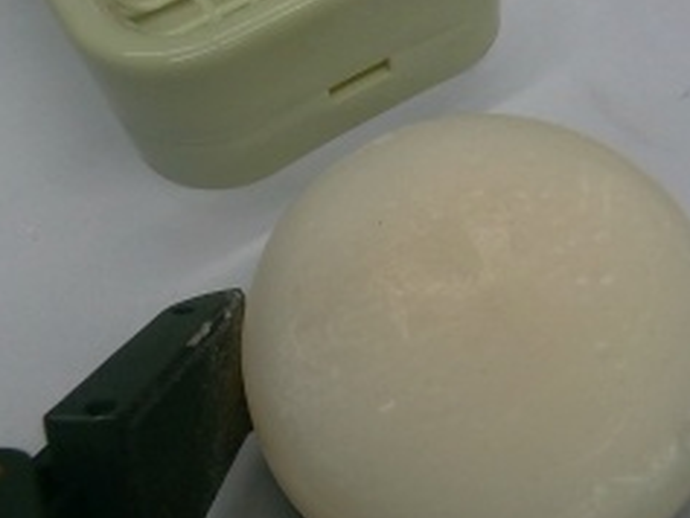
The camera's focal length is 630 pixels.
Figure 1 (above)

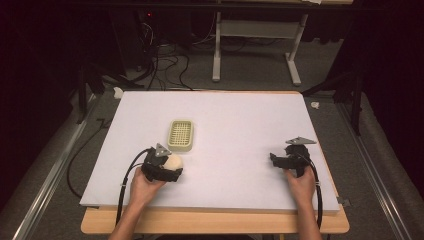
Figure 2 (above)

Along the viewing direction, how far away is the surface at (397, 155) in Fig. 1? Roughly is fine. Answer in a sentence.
The distance from the camera to the surface at (397, 155) in Fig. 1 is 84 mm.
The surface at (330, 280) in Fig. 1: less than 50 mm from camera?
No
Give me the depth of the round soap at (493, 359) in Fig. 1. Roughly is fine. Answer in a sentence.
Along the camera's viewing axis, the round soap at (493, 359) in Fig. 1 is 70 mm out.
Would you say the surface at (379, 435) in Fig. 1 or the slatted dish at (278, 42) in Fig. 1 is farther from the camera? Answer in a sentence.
Comparing how far the surface at (379, 435) in Fig. 1 and the slatted dish at (278, 42) in Fig. 1 are from the camera, the farther is the slatted dish at (278, 42) in Fig. 1.
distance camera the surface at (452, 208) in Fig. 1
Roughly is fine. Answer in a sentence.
From where the picture was taken, the surface at (452, 208) in Fig. 1 is about 77 mm away.
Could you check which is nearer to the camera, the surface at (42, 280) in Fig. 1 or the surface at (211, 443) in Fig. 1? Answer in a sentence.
Of the surface at (42, 280) in Fig. 1 and the surface at (211, 443) in Fig. 1, nearest the camera position is the surface at (211, 443) in Fig. 1.
